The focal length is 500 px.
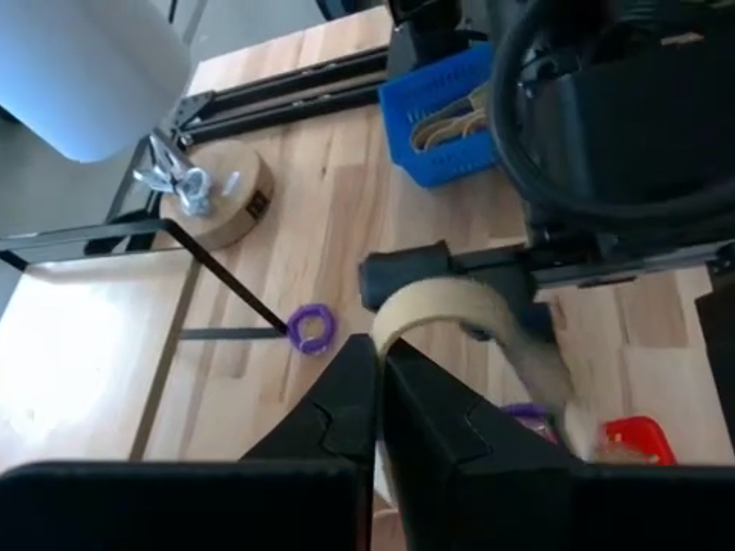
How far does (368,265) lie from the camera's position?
17.9 cm

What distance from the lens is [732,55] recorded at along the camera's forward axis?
4.48 inches

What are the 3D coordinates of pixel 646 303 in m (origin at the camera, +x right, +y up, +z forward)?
(0.202, -0.021, 0.374)

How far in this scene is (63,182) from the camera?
2300 mm

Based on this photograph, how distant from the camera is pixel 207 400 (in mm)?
465

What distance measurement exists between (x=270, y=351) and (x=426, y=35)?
349 mm

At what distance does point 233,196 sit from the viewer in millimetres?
542

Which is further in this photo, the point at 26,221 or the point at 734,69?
the point at 26,221

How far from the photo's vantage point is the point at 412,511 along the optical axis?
80 millimetres

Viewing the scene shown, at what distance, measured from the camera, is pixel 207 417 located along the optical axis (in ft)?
1.493

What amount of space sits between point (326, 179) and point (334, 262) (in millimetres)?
112

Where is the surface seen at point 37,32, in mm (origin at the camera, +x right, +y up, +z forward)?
(-238, 175, 337)

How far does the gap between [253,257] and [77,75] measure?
0.238 m

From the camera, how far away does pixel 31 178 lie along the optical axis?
245.1 centimetres

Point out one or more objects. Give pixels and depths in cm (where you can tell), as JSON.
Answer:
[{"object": "purple ring", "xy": [311, 325]}, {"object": "tan rubber band", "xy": [449, 306]}, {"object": "blue basket", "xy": [449, 112], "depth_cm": 51.4}]

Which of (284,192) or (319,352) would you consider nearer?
(319,352)

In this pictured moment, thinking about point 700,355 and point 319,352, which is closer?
point 700,355

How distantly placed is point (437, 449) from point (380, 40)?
0.655 m
